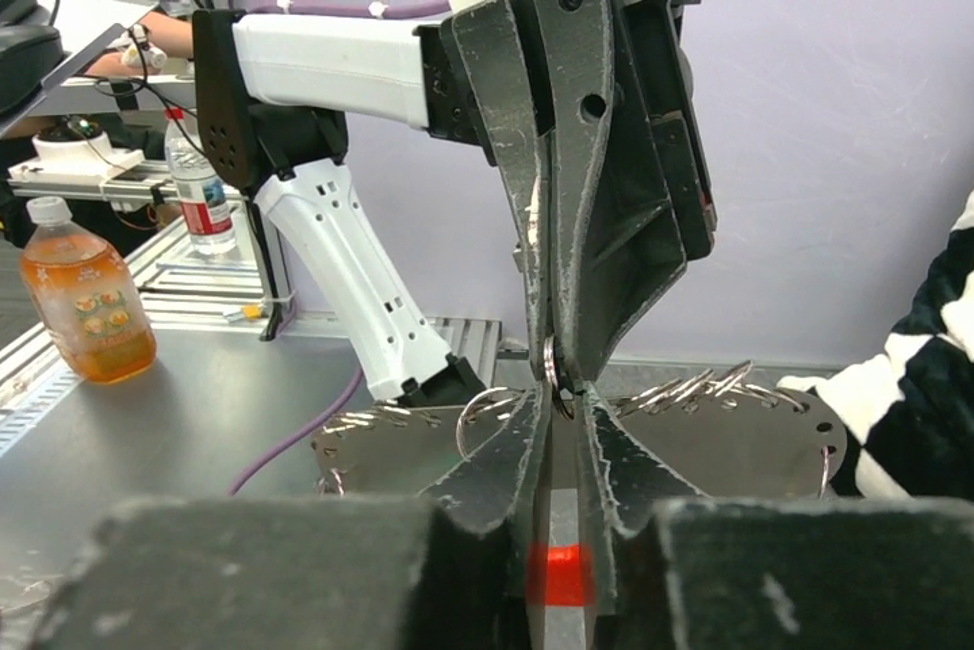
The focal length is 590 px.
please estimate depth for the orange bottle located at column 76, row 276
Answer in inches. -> Estimated at 23.1 in.
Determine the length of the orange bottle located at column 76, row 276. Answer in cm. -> 20.4 cm.
